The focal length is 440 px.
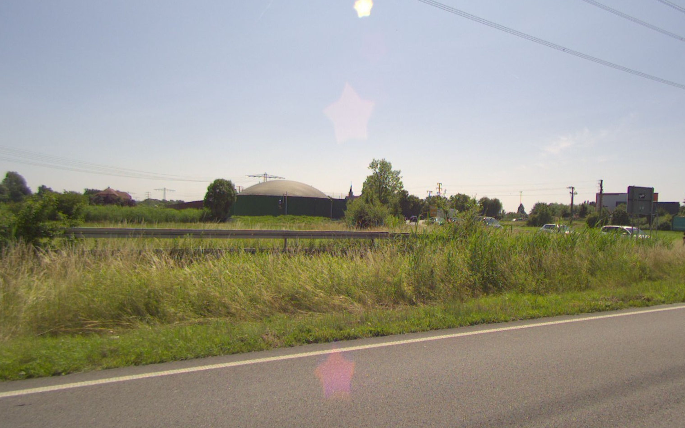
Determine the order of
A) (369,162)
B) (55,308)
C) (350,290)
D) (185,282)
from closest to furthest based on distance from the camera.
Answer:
(55,308), (185,282), (350,290), (369,162)

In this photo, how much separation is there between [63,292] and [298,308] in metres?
3.68

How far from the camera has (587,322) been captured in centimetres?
738

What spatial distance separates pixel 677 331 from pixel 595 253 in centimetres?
781

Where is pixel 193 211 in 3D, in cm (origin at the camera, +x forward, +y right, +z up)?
(7414, -2433, 31)

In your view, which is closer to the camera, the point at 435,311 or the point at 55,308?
the point at 55,308

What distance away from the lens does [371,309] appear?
7960mm

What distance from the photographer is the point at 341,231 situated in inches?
722

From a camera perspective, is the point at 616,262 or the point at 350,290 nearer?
the point at 350,290

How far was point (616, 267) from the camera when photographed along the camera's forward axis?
1323 centimetres

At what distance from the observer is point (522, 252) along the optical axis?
1189 centimetres

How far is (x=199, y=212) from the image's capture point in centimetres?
7590

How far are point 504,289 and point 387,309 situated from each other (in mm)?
3693

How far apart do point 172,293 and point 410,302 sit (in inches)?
189

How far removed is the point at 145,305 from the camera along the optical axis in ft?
23.3

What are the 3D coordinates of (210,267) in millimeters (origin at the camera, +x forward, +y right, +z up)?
(8465, -2476, -974)

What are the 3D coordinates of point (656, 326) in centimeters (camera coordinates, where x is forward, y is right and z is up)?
(704, 517, -177)

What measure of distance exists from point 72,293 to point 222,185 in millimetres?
74911

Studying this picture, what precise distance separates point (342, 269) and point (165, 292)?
347 centimetres

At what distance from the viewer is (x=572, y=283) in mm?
11870

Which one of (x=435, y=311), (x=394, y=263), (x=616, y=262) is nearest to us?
(x=435, y=311)

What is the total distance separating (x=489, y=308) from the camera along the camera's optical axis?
8.05 meters

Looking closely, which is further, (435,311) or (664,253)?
(664,253)
